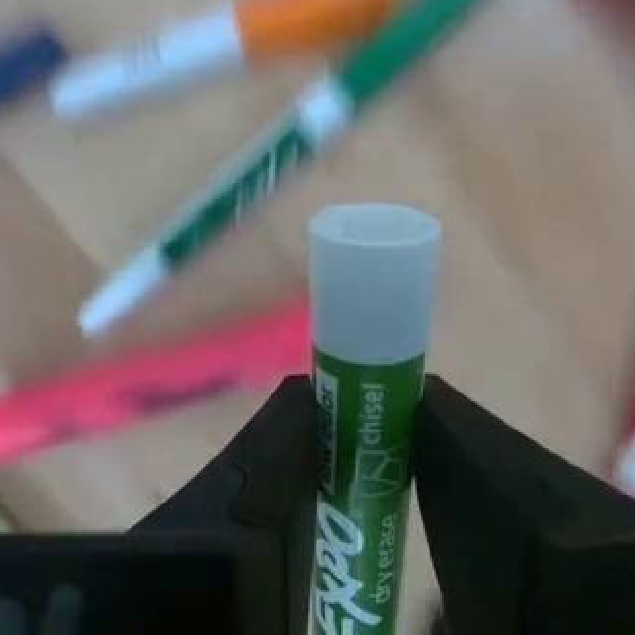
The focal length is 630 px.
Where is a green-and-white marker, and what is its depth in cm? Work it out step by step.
Pixel: (314, 121)
Edge pixels: (279, 119), (312, 155)
Apparent size = sqrt((312 - 279)**2 + (155 - 119)**2) = 49 px
Physical size ~ 1.2 cm
Distance = focal length * physical size / apparent size = 630 * 1.2 / 49 = 15.4 cm
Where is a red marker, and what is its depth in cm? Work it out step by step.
Pixel: (80, 404)
Edge pixels: (135, 352), (154, 412)
Apparent size = sqrt((154 - 135)**2 + (412 - 352)**2) = 63 px
Physical size ~ 1.6 cm
Distance = focal length * physical size / apparent size = 630 * 1.6 / 63 = 16.0 cm
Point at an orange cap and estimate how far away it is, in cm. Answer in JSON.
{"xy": [297, 18], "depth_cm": 14.2}
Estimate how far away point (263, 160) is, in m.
0.152
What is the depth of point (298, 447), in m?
0.079
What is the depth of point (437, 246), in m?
0.085
